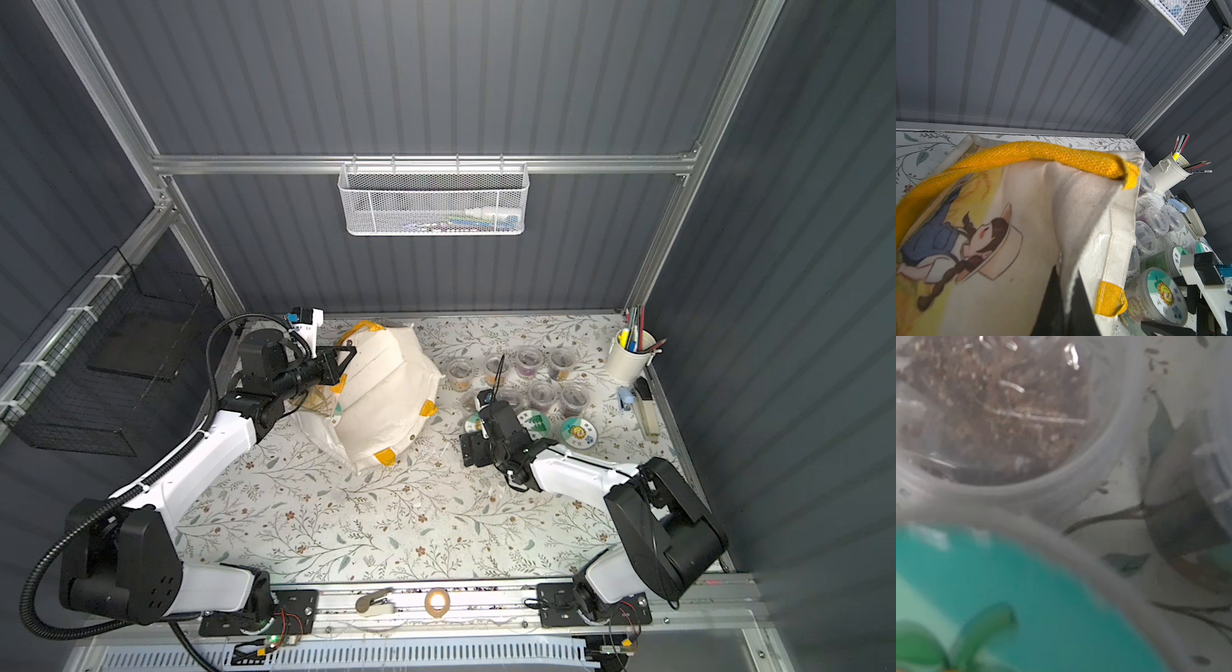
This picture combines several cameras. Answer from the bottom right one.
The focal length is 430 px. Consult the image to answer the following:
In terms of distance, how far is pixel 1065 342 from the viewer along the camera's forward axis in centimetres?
11.1

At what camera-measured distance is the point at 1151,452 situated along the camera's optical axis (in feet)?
0.57

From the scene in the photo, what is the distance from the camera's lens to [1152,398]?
0.18 m

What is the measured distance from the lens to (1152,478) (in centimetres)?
16.5

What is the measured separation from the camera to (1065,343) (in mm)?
111

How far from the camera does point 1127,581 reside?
0.16 metres

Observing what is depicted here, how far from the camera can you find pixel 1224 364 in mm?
108

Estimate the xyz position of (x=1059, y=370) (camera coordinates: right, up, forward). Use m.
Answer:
(-0.002, 0.030, 0.110)

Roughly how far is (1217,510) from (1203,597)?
0.06m

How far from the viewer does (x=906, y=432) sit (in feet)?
0.32

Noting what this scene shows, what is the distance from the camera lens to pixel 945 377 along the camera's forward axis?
0.10 m

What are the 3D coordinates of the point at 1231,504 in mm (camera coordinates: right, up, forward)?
(32, 0, 104)

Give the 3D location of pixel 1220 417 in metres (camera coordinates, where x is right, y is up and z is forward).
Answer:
(0.030, 0.016, 0.104)

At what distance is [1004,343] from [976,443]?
0.087ft
